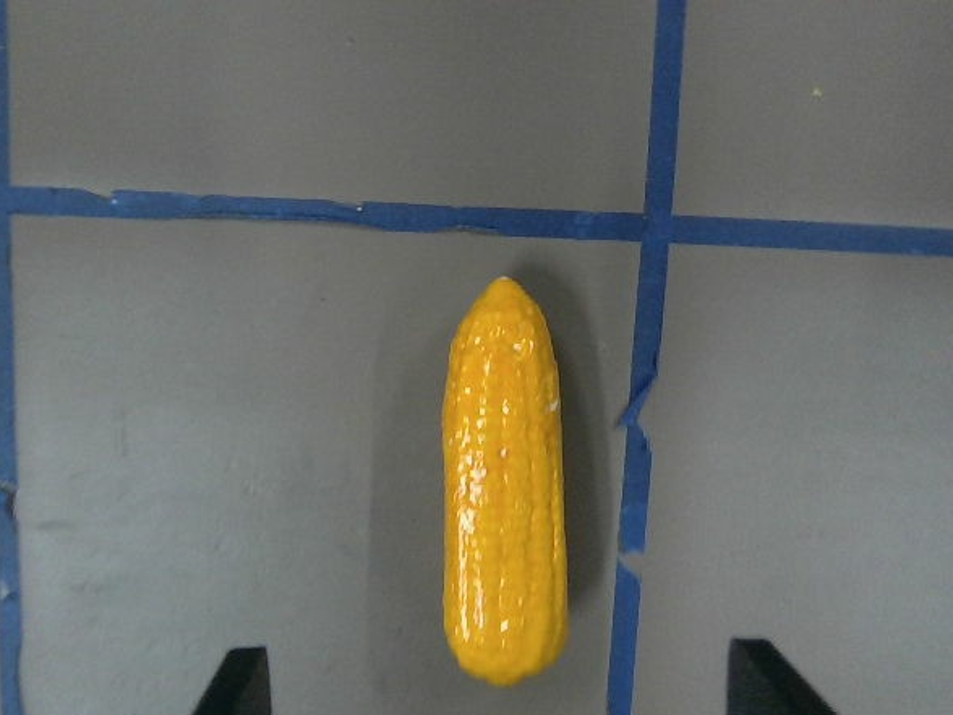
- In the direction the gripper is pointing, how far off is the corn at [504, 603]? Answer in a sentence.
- The remaining forward travel before the fingers are even with the corn at [504, 603] is 2.7 in.
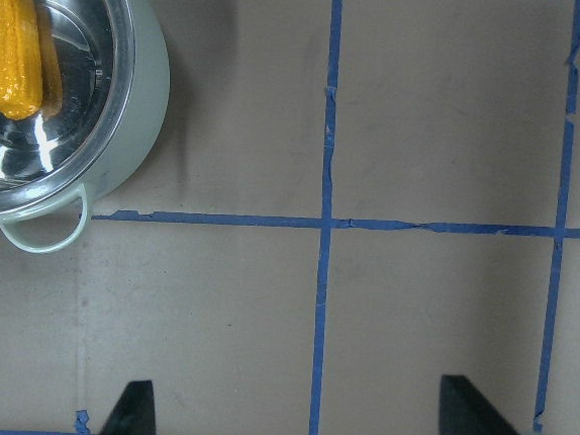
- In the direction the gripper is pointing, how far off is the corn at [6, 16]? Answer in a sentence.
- The remaining forward travel before the fingers are even with the corn at [6, 16] is 9.1 in.
